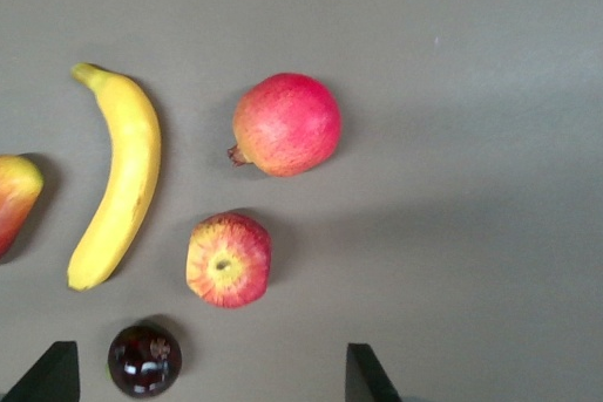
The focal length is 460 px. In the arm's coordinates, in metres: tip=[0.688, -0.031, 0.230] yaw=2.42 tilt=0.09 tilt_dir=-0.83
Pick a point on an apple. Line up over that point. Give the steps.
Apple: pixel (228, 259)
Going straight down, the gripper lands at: (248, 264)
Gap right in the image ≈ -0.015 m
Gap up in the image ≈ 0.003 m
Image right, in the arm's axes = (cos(yaw), sin(yaw)) = (cos(2.42), sin(2.42)) = (-0.751, 0.661)
Image up, in the arm's axes = (-sin(yaw), cos(yaw)) = (-0.661, -0.751)
Move = gap right · image right + gap up · image up = -0.015 · (-0.751, 0.661) + 0.003 · (-0.661, -0.751) = (0.009, -0.012) m
Goal = tip + move = (0.688, -0.031) + (0.009, -0.012) = (0.697, -0.043) m
Length of the move = √(0.009² + (-0.012)²) = 0.015 m
Already lined up (within 0.02 m)? 0.015 < 0.02, so yes
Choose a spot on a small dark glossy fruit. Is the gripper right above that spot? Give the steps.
Small dark glossy fruit: pixel (146, 359)
Going straight down, the gripper lands at: (248, 264)
Gap right in the image ≈ -0.085 m
Gap up in the image ≈ -0.081 m
Image right, in the arm's axes = (cos(yaw), sin(yaw)) = (cos(2.42), sin(2.42)) = (-0.751, 0.661)
Image up, in the arm's axes = (-sin(yaw), cos(yaw)) = (-0.661, -0.751)
Move = gap right · image right + gap up · image up = -0.085 · (-0.751, 0.661) + (-0.081) · (-0.661, -0.751) = (0.117, 0.005) m
Goal = tip + move = (0.688, -0.031) + (0.117, 0.005) = (0.805, -0.026) m
Length of the move = √(0.117² + 0.005²) = 0.117 m
Lined up (within 0.02 m)? 0.117 ≥ 0.02, so no
